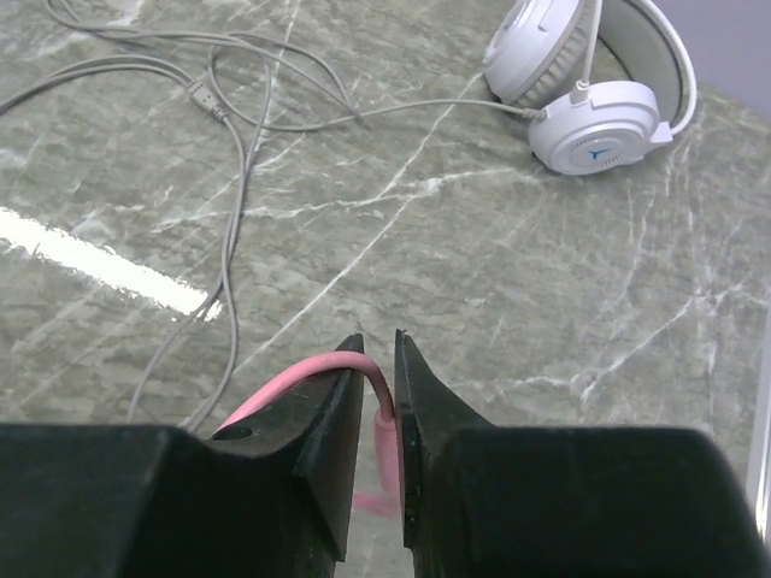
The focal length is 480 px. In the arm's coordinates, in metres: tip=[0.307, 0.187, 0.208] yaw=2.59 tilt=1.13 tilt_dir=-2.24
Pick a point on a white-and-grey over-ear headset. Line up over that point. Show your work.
White-and-grey over-ear headset: at (600, 127)
Where the gripper would land: (321, 376)
Error right in the picture ≈ 0.194 m
Error up in the picture ≈ 0.183 m
Picture right, in the arm's axes = (cos(yaw), sin(yaw)) = (cos(2.59), sin(2.59)) = (-0.852, 0.524)
Picture up, in the arm's axes = (-sin(yaw), cos(yaw)) = (-0.524, -0.852)
Move = error right × picture right + error up × picture up = 0.194 × (-0.852, 0.524) + 0.183 × (-0.524, -0.852) = (-0.261, -0.054) m
New position = tip + move = (0.307, 0.187) + (-0.261, -0.054) = (0.046, 0.133) m
Length of the move = √((-0.261)² + (-0.054)²) = 0.267 m
Lined up before the move (within 0.02 m)? 0.267 ≥ 0.02, so no
